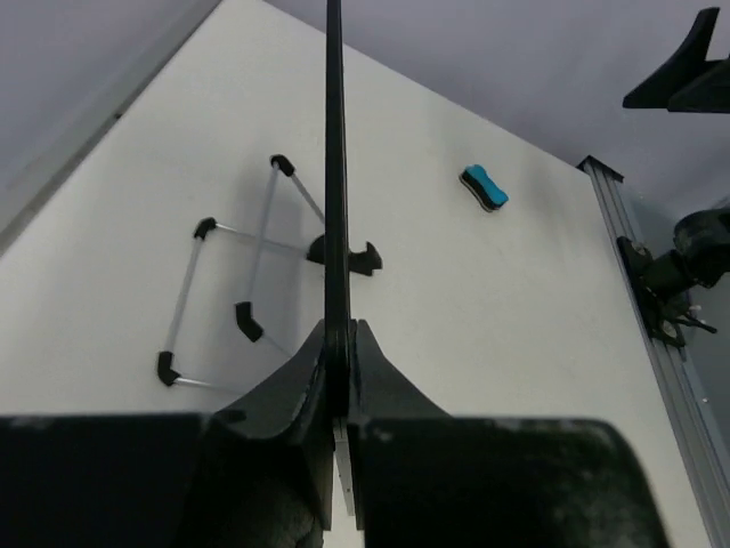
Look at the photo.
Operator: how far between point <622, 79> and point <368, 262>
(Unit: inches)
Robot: about 24.6 inches
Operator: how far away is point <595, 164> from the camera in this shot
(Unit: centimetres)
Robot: about 88.6 centimetres
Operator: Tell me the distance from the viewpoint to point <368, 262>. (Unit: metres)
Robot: about 0.445 metres
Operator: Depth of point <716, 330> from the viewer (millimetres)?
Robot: about 732 millimetres
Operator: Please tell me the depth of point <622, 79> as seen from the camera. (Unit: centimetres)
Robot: about 75.5 centimetres
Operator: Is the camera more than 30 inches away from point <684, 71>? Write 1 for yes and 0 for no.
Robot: 0
